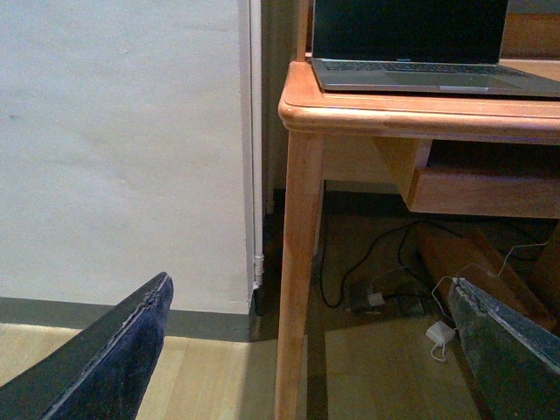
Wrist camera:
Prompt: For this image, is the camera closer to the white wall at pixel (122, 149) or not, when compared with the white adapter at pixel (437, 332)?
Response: yes

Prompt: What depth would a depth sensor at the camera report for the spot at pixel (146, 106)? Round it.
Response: 26 inches

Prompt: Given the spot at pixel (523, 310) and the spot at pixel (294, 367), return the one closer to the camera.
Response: the spot at pixel (294, 367)

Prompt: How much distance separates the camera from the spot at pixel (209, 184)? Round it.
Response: 29 inches

